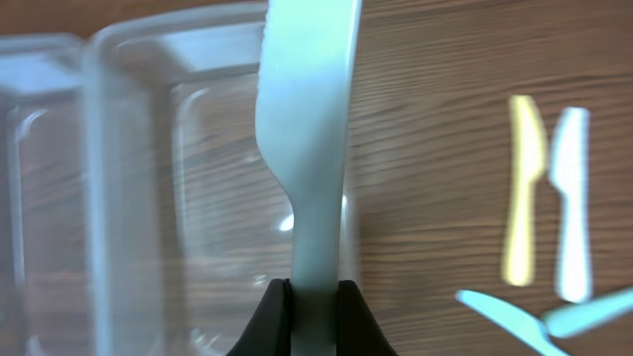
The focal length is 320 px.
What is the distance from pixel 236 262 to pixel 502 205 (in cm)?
26.2

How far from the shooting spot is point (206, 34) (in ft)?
0.83

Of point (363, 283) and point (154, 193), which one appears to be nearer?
point (363, 283)

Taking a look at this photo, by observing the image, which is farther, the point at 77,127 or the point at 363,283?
the point at 77,127

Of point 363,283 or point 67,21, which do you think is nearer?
point 363,283

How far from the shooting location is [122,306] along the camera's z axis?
1.096ft

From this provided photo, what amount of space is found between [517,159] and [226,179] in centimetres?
28.1

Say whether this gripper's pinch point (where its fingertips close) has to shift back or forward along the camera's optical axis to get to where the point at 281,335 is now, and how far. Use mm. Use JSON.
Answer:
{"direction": "back", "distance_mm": 32}

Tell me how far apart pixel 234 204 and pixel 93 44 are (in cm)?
17.5

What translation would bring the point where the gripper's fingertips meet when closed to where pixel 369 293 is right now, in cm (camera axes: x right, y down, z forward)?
(5.4, 7.7, 21.3)

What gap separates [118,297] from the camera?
0.34 m

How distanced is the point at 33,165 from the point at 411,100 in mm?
412

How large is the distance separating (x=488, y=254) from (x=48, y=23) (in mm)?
523

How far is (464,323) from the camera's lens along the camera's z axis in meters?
0.30

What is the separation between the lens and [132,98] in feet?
1.11

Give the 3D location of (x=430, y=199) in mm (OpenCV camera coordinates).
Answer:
(111, 21, 305)

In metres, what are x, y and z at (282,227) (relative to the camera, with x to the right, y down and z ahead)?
(-0.031, 0.051, 0.319)

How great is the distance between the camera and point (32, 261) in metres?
0.35

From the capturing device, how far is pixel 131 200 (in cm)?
33.7

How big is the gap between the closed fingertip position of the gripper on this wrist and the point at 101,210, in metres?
0.21

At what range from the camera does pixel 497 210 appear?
0.30 meters

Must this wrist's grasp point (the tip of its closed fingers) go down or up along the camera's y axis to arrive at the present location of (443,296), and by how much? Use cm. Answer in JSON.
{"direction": "down", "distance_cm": 7.8}

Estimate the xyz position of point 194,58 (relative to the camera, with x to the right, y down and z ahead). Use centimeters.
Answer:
(-10.8, -10.6, 28.8)

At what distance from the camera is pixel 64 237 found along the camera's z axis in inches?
13.53

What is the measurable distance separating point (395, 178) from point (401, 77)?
99 mm
